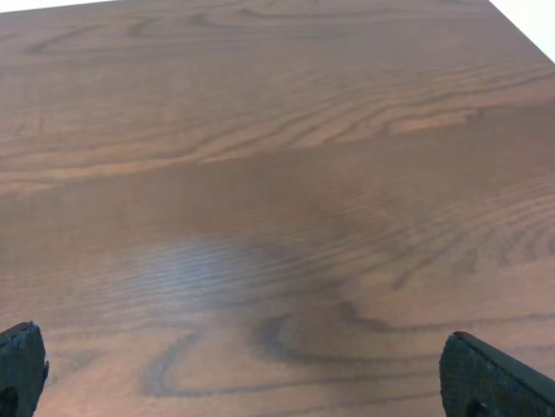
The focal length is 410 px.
(1) Of point column 298, row 118 and point column 315, row 317, which is a longer way from the camera?
A: point column 298, row 118 B: point column 315, row 317
Solution: A
(2) What's the range from the camera to point column 283, row 58?
A: 21.4 inches B: 13.7 inches C: 8.8 inches D: 33.5 inches
Solution: A
(3) How far does the camera sit from point column 458, row 355?
A: 0.9 inches B: 3.6 inches C: 1.8 inches
Solution: B
